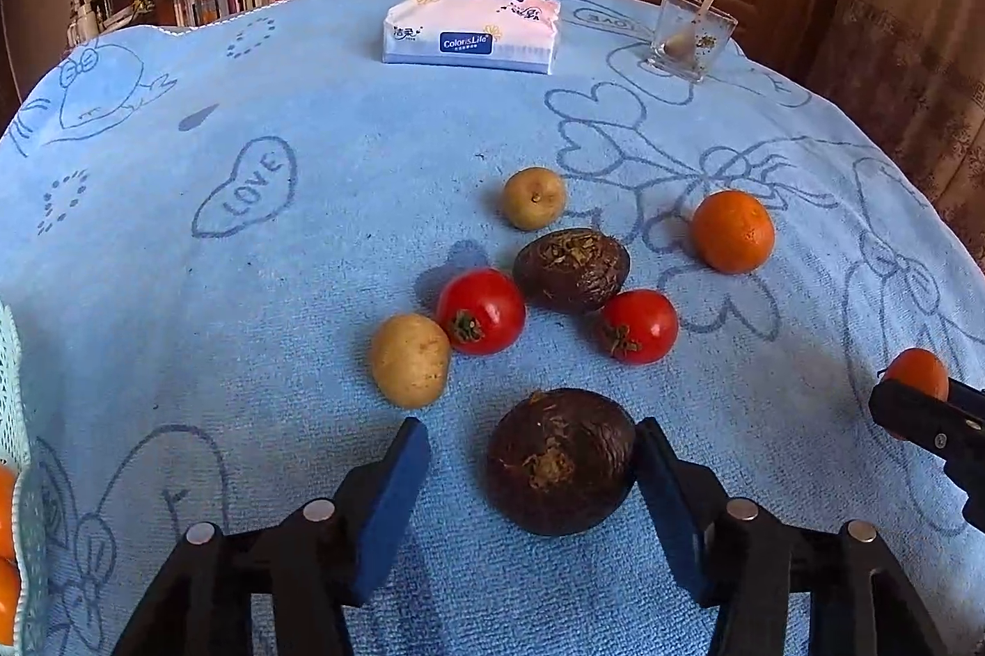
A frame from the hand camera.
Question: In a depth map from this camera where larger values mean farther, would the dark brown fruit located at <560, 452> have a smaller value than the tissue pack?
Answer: Yes

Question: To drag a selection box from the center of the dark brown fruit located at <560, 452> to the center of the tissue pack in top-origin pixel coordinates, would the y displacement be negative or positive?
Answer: Negative

